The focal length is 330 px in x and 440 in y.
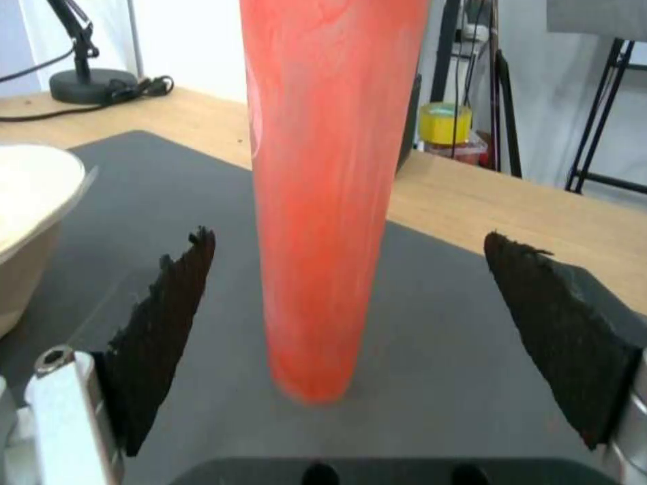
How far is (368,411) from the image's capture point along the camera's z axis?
0.194 metres

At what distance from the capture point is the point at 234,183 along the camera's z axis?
39.5 cm

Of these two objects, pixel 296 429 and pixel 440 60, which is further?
pixel 440 60

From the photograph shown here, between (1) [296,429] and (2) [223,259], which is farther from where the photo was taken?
(2) [223,259]

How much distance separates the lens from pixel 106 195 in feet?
1.153

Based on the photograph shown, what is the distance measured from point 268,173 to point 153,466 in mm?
128

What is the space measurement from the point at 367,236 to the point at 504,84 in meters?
2.100

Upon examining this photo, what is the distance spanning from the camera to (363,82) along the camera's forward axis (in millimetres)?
104

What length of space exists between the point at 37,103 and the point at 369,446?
71.2cm

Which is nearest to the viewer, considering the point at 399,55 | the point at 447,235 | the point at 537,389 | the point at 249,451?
the point at 399,55

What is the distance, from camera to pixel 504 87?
6.131 ft

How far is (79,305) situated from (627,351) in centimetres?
29.3

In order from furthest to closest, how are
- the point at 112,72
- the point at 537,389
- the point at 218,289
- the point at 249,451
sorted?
the point at 112,72 → the point at 218,289 → the point at 537,389 → the point at 249,451

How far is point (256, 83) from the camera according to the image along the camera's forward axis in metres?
0.117

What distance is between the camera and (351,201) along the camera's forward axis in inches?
4.85

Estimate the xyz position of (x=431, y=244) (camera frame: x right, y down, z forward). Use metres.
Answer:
(0.108, 0.002, 0.329)

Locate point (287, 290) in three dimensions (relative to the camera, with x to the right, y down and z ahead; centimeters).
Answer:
(-1.6, 1.6, 15.0)

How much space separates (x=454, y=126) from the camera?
0.701 meters

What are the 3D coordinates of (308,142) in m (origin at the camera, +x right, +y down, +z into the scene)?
(-0.005, -0.026, 0.114)

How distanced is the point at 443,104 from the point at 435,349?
654mm

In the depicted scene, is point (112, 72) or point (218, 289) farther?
point (112, 72)

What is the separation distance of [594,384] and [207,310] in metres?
0.224

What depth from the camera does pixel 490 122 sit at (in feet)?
7.148
